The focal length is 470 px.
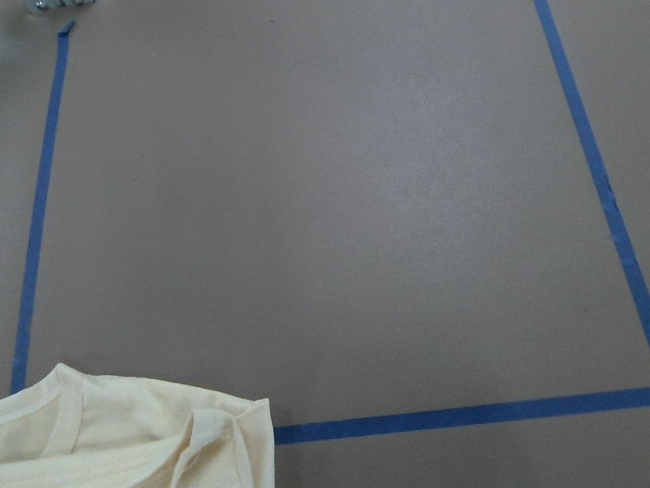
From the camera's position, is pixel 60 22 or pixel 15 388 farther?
pixel 60 22

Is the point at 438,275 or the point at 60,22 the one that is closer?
the point at 438,275

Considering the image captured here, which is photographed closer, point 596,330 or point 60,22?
point 596,330

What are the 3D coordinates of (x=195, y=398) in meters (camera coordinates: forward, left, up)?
(0.285, 0.079, -0.095)

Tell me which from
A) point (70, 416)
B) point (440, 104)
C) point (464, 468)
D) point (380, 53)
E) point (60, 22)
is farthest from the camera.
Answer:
point (60, 22)

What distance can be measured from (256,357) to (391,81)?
225 millimetres

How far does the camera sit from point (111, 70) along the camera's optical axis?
15.53 inches

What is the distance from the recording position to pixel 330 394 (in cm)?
28.3

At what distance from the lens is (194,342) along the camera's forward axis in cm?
30.4

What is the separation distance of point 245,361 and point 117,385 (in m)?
0.081

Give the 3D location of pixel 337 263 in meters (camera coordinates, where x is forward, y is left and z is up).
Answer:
(0.311, -0.008, -0.014)

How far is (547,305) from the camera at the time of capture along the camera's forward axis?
28.7 cm

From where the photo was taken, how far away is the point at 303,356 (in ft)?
0.960

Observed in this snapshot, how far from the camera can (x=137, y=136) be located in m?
0.367

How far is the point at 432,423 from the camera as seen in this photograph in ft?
0.887

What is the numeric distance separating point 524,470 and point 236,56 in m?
0.356

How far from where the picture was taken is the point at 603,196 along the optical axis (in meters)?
0.307

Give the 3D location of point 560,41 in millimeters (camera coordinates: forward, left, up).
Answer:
(355, -177, 152)

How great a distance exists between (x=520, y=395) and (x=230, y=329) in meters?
0.180

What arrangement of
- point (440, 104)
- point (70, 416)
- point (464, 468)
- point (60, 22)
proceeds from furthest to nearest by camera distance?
point (60, 22) > point (440, 104) > point (70, 416) > point (464, 468)

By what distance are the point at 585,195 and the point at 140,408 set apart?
1.026ft

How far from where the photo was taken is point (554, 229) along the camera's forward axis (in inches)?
11.93

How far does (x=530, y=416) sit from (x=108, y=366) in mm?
261
